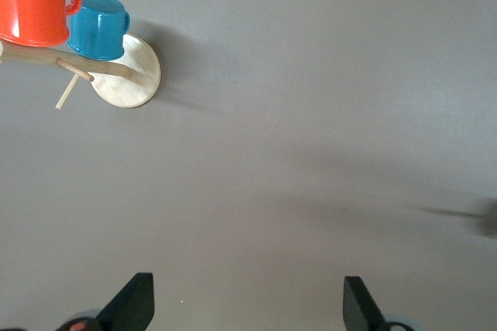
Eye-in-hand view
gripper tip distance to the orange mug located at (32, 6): 0.339 m
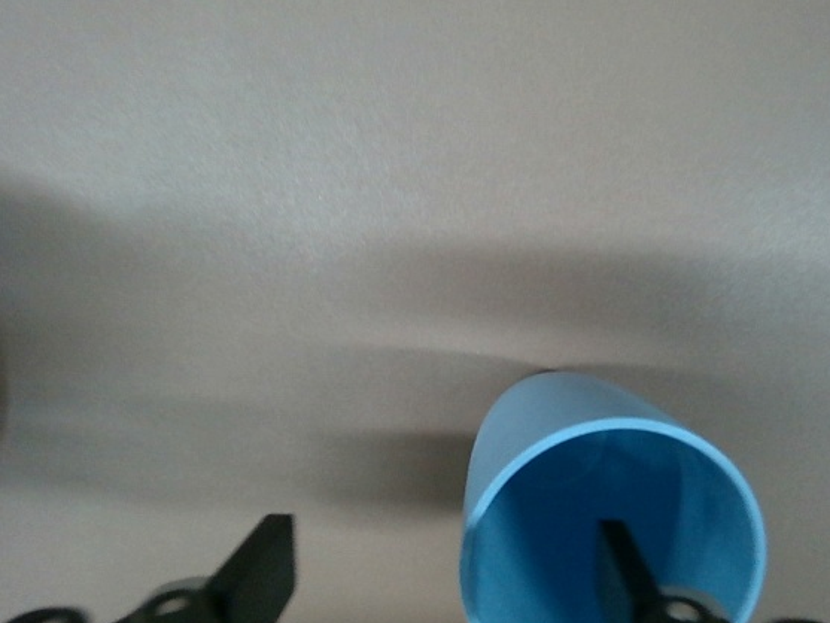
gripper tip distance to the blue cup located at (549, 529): 0.075 m
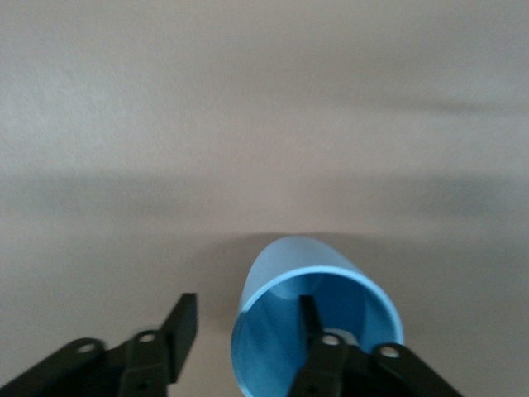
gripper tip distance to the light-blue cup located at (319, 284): 0.086 m
